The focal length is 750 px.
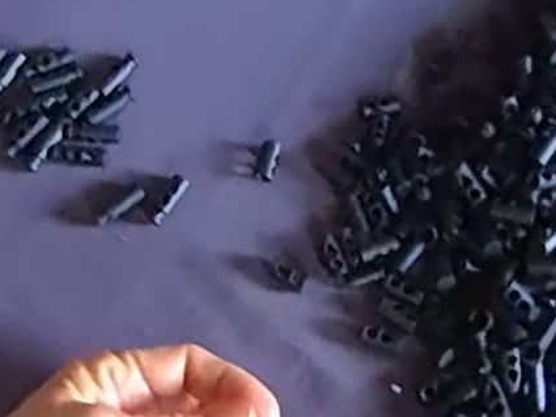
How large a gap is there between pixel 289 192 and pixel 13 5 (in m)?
0.168

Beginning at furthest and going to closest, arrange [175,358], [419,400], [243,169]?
1. [243,169]
2. [419,400]
3. [175,358]

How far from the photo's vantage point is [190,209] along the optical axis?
343 mm

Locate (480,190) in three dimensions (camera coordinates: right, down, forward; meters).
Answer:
(0.088, -0.008, 0.328)

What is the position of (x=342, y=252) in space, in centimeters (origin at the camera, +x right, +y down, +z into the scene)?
(2.8, 1.9, 33.6)

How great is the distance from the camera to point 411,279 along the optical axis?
331 millimetres

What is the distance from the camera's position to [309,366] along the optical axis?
1.071 feet

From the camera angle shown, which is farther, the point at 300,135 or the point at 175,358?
the point at 300,135

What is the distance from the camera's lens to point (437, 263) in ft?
1.087

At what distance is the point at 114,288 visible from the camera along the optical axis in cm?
33.2

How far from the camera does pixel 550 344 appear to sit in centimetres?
31.7

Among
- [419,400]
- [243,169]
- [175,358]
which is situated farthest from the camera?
[243,169]

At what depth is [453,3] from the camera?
1.246 ft

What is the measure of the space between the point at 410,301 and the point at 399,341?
1.8cm

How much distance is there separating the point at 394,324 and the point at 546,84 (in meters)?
0.129

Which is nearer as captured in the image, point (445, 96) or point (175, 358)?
point (175, 358)

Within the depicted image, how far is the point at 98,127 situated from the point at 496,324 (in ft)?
0.648

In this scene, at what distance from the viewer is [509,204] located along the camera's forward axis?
1.066ft

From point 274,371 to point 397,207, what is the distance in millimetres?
90

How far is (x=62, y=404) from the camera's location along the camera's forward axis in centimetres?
25.5

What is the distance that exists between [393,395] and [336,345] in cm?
3.1

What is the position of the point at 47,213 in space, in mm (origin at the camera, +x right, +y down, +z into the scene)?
(-104, 2, 338)

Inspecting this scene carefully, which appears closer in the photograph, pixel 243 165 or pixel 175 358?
pixel 175 358
